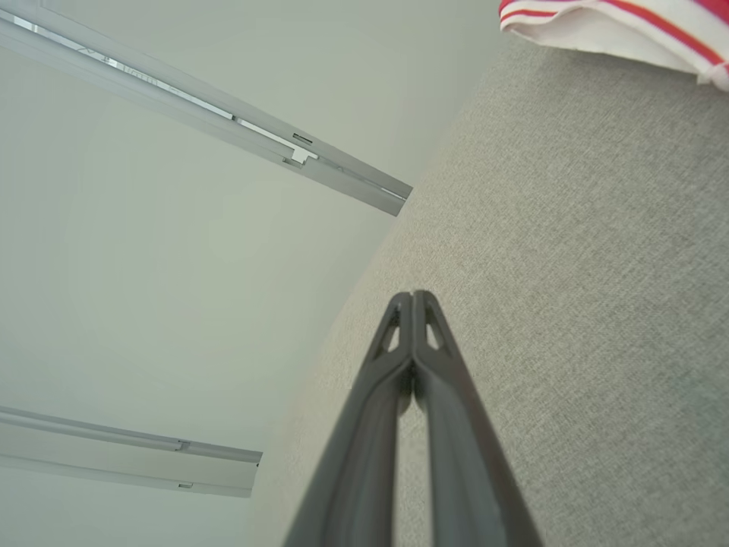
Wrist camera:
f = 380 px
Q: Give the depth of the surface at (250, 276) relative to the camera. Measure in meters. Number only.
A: 0.853
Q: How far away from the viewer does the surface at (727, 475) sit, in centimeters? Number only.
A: 10.1
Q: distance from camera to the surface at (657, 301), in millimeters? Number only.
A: 134
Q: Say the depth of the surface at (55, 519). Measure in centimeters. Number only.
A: 101.0
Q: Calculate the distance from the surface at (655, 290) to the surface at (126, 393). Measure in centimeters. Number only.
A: 118.4
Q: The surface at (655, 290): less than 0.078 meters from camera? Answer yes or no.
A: no
